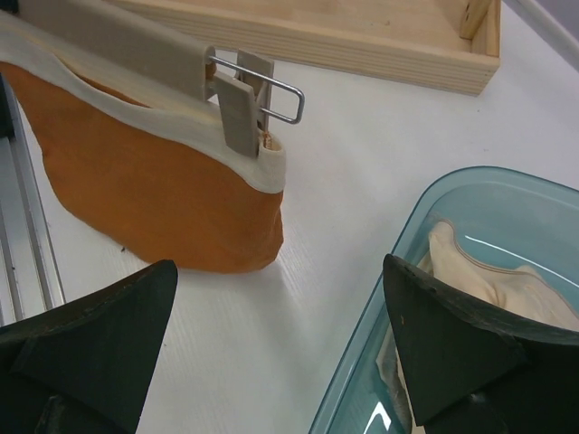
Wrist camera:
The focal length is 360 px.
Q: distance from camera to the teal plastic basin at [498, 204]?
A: 34 centimeters.
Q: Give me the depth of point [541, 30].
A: 52 centimeters.
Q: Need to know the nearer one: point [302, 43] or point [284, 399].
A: Point [284, 399].
